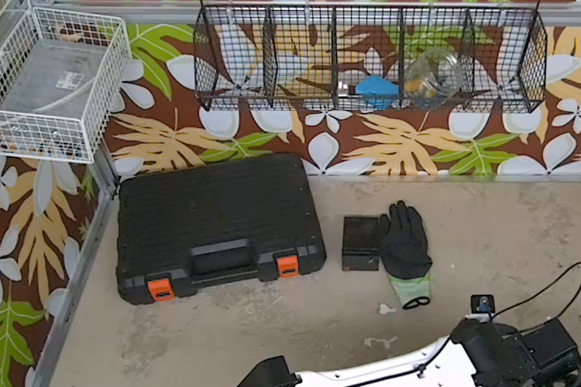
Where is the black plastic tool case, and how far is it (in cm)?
(225, 221), 108.5 cm
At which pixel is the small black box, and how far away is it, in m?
(362, 239), 1.093 m
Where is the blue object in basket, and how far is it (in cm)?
(381, 94), 95.4 cm
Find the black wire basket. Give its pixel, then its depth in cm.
(269, 49), 98.5 cm
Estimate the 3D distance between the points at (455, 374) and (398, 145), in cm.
73.6
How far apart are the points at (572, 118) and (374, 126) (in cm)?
39.9
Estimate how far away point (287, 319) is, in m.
1.019
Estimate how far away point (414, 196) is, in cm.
120.5
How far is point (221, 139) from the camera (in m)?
1.191
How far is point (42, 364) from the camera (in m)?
1.007
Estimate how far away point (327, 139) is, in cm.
119.0
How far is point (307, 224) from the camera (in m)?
1.082
